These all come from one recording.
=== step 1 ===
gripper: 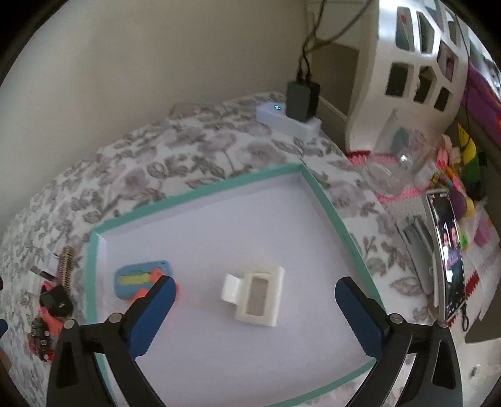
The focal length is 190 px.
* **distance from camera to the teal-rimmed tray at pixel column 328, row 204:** 0.198 m
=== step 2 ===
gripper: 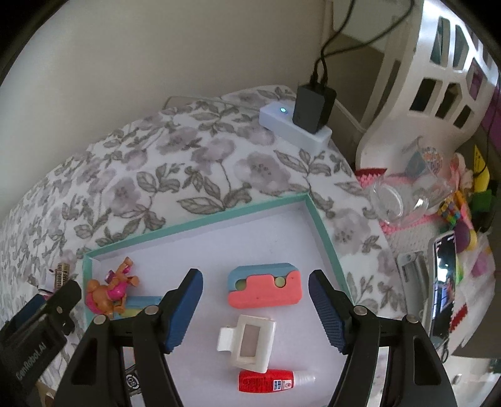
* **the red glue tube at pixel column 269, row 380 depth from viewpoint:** 0.134 m
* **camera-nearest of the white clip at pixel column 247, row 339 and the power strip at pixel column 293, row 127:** the white clip
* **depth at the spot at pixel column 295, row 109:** 0.236 m
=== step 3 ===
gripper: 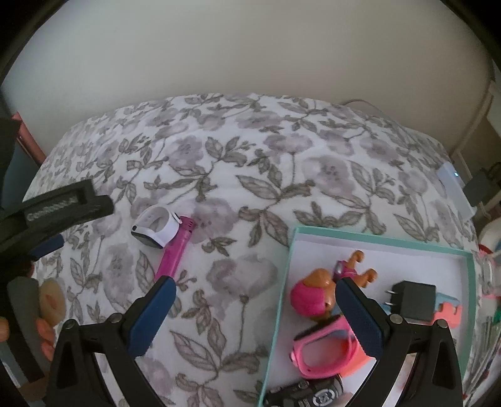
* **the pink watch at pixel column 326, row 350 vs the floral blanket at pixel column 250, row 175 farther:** the floral blanket
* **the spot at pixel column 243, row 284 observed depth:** 0.185 m
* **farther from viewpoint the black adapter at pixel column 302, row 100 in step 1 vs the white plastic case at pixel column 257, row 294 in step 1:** the black adapter
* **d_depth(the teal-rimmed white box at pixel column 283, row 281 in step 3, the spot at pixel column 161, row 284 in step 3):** 0.066 m
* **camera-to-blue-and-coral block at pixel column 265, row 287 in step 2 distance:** 0.175 m
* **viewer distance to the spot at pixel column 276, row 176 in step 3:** 0.242 m
